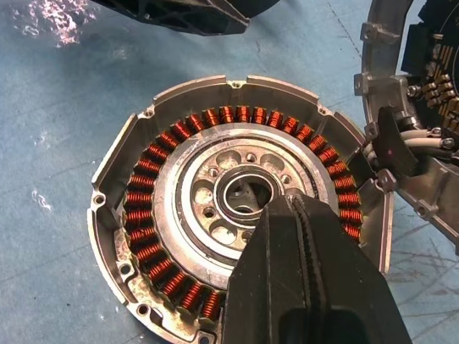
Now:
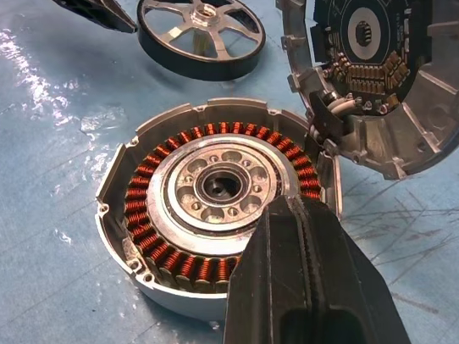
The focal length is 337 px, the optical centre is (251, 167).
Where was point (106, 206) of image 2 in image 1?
[102, 196]
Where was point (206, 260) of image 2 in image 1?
[213, 293]
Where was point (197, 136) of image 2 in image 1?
[226, 121]
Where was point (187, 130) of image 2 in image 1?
[215, 108]
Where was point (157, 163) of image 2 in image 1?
[173, 145]
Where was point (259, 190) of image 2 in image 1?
hidden
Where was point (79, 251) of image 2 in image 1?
[60, 224]
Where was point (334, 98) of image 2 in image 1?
[413, 126]
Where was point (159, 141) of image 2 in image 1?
[178, 114]
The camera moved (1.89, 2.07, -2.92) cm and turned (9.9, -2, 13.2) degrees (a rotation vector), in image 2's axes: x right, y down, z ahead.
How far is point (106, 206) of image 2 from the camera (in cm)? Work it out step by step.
Same point in image 1: (102, 196)
Lens distortion: small
Without the rotation = (102, 196) rotated by (-9.9, 2, -13.2) degrees = (128, 288)
Parallax in y = 288 - 206 = 82 px
Pixels from centre = 288 - 167 = 121 px
Depth = (focal length * move down - pixels from centre * move ahead) / parallax = (337 * 2.07 - 121 * (-2.92)) / 82 = (697.59 - (-353.32)) / 82 = 1050.91 / 82 = 12.8 cm
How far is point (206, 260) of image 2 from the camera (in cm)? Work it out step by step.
Same point in image 1: (213, 293)
Lens distortion: small
Without the rotation = (213, 293) rotated by (-9.9, 2, -13.2) degrees = (261, 369)
Parallax in y = 369 - 260 = 109 px
Pixels from centre = 369 - 167 = 202 px
Depth = (focal length * move down - pixels from centre * move ahead) / parallax = (337 * 2.07 - 202 * (-2.92)) / 109 = (697.59 - (-589.84)) / 109 = 1287.43 / 109 = 11.8 cm
